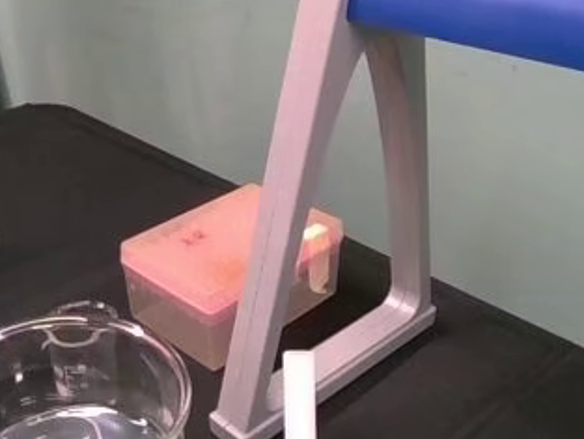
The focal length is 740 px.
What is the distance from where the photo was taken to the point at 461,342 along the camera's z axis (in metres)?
0.448

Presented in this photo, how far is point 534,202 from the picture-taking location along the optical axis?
0.751 meters

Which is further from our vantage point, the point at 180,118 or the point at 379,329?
the point at 180,118

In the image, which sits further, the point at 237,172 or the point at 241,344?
the point at 237,172

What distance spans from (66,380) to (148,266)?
155mm

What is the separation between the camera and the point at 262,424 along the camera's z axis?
1.186 feet

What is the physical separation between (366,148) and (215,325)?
51.9 cm

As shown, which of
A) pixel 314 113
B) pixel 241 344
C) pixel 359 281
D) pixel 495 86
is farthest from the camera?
pixel 495 86

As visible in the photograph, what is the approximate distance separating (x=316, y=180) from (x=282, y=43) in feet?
2.073

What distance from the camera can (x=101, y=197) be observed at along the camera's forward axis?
2.008 feet

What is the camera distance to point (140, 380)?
27.0 centimetres

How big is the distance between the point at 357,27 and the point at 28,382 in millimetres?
194

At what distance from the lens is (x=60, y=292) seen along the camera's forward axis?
48.8cm

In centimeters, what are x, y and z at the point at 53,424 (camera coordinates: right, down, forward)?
(-9.2, 7.9, 27.6)

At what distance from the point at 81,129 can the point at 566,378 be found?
0.520 meters

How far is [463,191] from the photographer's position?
31.81 inches

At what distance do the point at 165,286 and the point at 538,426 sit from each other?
213 mm

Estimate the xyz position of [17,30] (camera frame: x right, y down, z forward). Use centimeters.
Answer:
(-56.0, -38.5, 146.2)

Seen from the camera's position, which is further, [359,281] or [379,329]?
[359,281]

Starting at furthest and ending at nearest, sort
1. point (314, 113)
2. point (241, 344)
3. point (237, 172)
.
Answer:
point (237, 172), point (241, 344), point (314, 113)

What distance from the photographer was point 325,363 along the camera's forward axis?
0.403 metres

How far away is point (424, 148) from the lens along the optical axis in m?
0.385

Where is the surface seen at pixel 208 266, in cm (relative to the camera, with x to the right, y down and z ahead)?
(-4.9, 2.7, 42.3)
